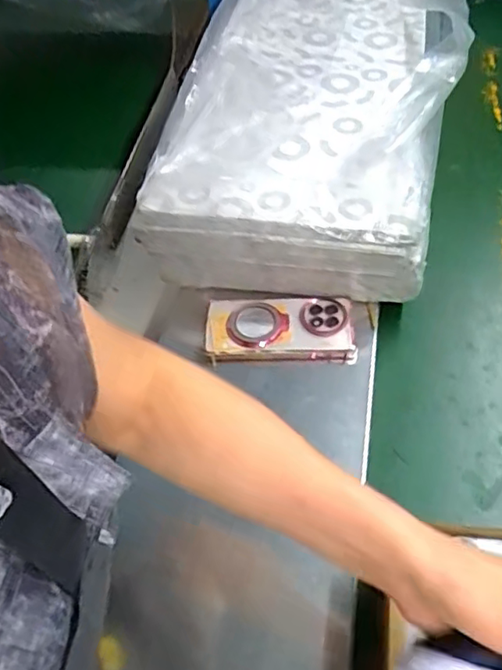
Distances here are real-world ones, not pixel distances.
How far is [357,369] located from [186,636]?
0.328 metres

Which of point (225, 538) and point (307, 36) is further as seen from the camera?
point (307, 36)

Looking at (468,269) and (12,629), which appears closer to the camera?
(12,629)

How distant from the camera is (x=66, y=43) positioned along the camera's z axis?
3.814 feet

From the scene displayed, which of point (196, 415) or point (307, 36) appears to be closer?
point (196, 415)

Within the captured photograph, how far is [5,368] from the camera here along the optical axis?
247 millimetres

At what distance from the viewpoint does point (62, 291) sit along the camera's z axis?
0.914ft

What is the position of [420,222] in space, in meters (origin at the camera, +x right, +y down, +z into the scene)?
(0.169, -0.112, 0.574)

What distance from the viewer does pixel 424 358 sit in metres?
0.645

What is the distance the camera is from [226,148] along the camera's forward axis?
66.5 centimetres

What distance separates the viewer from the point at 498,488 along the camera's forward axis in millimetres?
550

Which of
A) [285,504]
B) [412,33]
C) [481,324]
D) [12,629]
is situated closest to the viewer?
[12,629]

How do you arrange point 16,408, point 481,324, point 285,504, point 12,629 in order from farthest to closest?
point 481,324 > point 285,504 > point 16,408 > point 12,629

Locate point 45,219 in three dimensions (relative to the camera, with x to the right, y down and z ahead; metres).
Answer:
(-0.094, -0.054, 0.276)

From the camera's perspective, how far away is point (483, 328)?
0.648 metres

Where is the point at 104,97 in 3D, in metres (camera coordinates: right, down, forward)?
(-0.289, -0.470, 1.163)

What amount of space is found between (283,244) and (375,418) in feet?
0.675

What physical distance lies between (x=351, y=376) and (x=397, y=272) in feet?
0.391

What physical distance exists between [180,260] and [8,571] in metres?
0.459

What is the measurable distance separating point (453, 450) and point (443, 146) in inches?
17.82

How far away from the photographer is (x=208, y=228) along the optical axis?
24.40 inches

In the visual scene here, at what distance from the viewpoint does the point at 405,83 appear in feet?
2.164

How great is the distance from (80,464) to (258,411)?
11.9 centimetres
